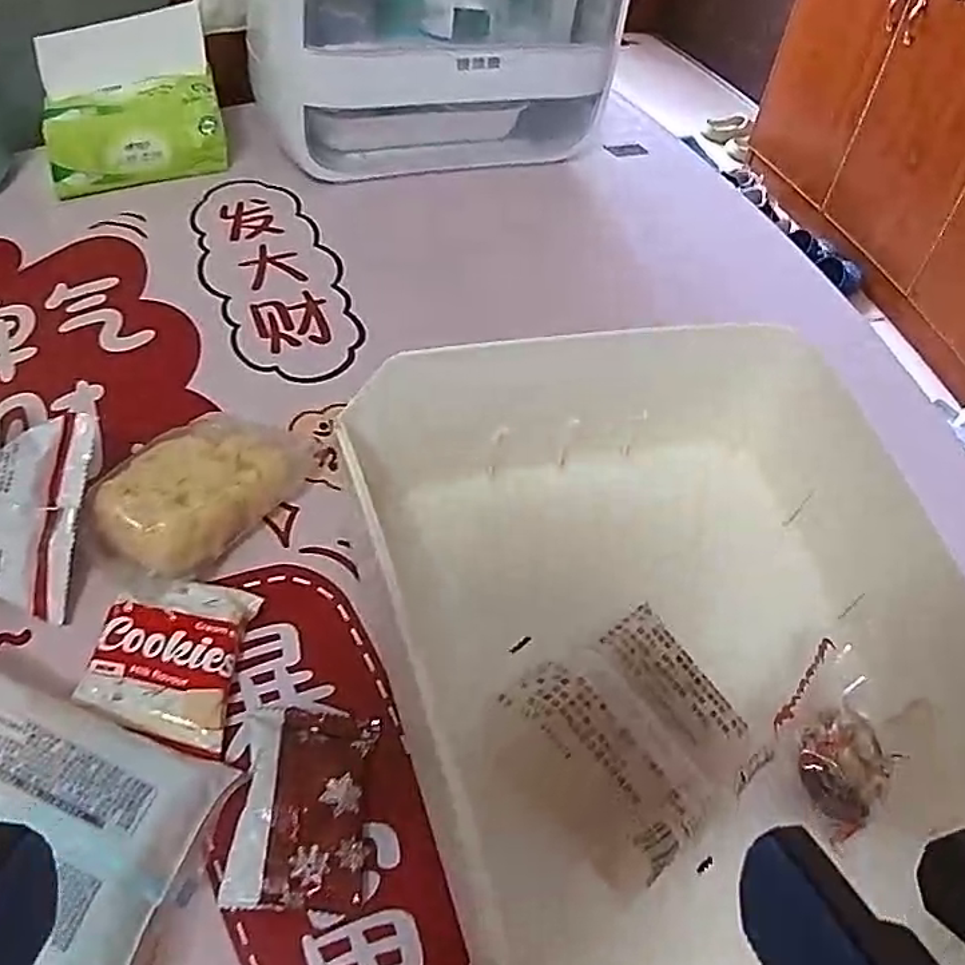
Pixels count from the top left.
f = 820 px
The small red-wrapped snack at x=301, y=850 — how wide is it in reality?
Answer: Something like 4.5 cm.
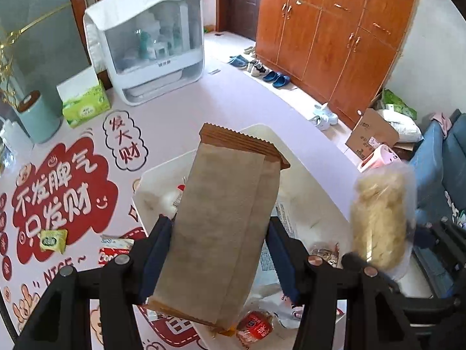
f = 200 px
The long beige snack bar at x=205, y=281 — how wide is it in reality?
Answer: Something like 5.2 cm.
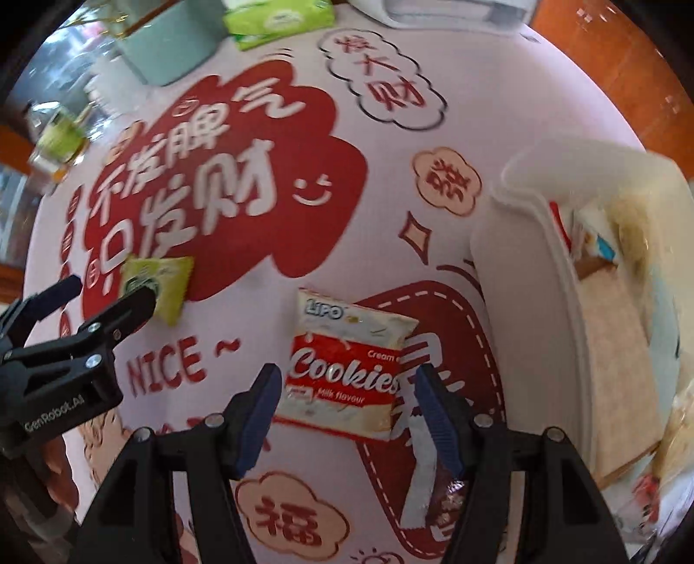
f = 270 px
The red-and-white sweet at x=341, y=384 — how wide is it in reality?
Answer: Something like 5.7 cm.
